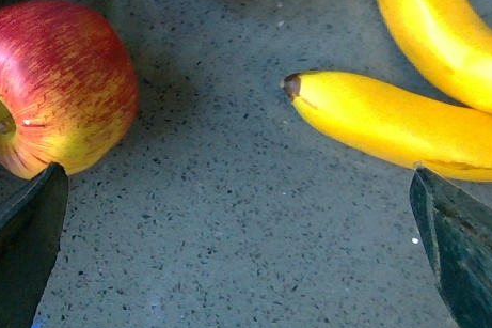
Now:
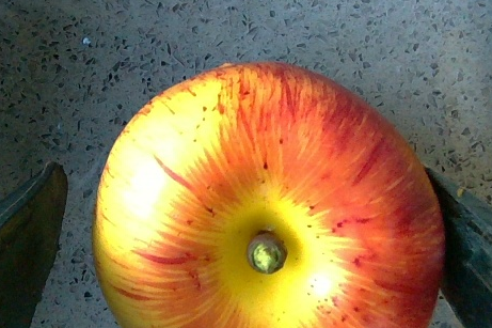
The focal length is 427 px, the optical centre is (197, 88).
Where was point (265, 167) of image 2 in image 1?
out of view
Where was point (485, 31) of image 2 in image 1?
out of view
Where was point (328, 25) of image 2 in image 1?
out of view
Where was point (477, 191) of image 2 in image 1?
out of view
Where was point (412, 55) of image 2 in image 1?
out of view
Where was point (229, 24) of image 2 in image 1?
out of view
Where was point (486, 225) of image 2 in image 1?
on the gripper
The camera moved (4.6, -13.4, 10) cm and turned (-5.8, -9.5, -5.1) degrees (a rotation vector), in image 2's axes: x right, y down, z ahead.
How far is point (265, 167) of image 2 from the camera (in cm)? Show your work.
In image 1: out of view, so can't triangulate
Estimated depth ≈ 7.4 cm
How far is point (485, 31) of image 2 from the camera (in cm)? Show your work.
In image 1: out of view, so can't triangulate
Estimated depth ≈ 15.1 cm
